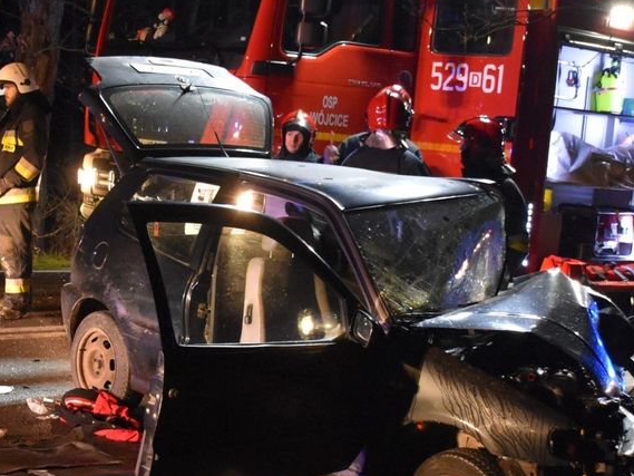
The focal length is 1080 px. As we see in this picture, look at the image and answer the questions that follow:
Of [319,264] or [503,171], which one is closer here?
[319,264]

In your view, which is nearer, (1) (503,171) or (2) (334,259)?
(2) (334,259)

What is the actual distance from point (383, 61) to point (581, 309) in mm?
4712

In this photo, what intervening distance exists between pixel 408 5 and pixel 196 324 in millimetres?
5417

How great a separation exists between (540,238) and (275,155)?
2499 mm

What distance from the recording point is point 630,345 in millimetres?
5483

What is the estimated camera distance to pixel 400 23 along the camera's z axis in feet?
31.3

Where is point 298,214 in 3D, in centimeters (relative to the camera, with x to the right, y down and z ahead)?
(-8, -11, 489)

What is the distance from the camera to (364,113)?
9321mm

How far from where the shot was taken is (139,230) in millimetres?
3896

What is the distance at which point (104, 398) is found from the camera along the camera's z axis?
19.5ft

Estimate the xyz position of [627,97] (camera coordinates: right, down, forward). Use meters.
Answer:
(2.92, -1.32, 9.99)

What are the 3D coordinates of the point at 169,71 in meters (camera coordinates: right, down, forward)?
(-1.03, -1.17, 7.68)

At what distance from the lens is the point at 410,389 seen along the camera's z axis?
435 cm

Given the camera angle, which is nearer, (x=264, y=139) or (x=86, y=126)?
(x=264, y=139)

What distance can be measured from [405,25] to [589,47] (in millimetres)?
1644

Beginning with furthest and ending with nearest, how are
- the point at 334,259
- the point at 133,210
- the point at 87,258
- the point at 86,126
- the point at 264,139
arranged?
the point at 86,126 → the point at 264,139 → the point at 87,258 → the point at 334,259 → the point at 133,210

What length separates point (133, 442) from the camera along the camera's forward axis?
5.55m

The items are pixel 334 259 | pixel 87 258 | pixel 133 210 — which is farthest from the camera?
pixel 87 258

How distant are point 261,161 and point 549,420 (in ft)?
7.08

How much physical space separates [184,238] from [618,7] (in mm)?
6008

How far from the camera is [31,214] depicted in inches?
359

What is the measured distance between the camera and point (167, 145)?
6.72 meters
